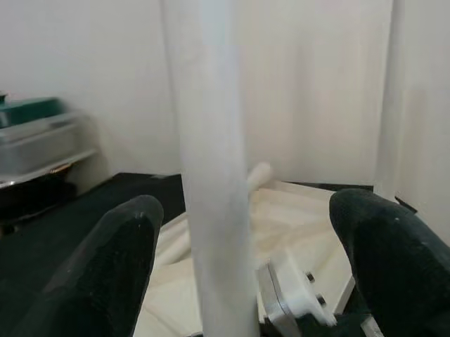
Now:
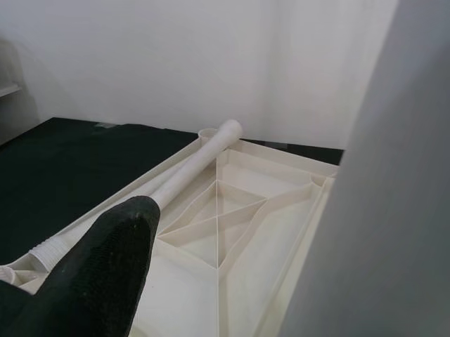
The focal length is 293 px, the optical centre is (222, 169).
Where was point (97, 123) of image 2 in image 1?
[152, 175]
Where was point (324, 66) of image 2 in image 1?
[343, 110]
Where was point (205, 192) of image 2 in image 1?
hidden
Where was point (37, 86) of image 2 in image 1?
[109, 148]
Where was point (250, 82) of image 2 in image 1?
[279, 130]
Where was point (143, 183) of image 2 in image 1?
[185, 215]
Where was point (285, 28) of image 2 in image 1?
[304, 83]
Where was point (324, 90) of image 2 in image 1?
[346, 131]
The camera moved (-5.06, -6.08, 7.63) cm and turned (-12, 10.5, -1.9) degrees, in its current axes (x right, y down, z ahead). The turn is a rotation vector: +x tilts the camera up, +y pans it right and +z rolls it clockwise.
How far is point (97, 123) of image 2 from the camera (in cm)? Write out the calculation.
Match in image 1: (152, 175)
Lens distortion: small
Corrected for the turn = (152, 175) rotated by (12, -10.5, 1.9) degrees = (91, 108)
Disparity in y = 108 − 123 = -15 px
Pixels from centre = 108 − 169 = -61 px
Depth = (focal length × move down − pixels from centre × move ahead) / disparity = (293 × (-6.08) − (-61) × 7.63) / (-15) = (-1781.44 − (-465.43)) / (-15) = -1316.01 / (-15) = 87.7 cm
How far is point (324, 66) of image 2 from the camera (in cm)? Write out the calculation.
Match in image 1: (343, 110)
Lens distortion: small
Corrected for the turn = (343, 110) rotated by (12, -10.5, 1.9) degrees = (292, 51)
Disparity in x = 292 − 324 = -32 px
Pixels from centre = 292 − 222 = 70 px
Depth = (focal length × move right − pixels from centre × move ahead) / disparity = (293 × (-5.06) − 70 × 7.63) / (-32) = (-1482.58 − 534.1) / (-32) = -2016.68 / (-32) = 63.0 cm
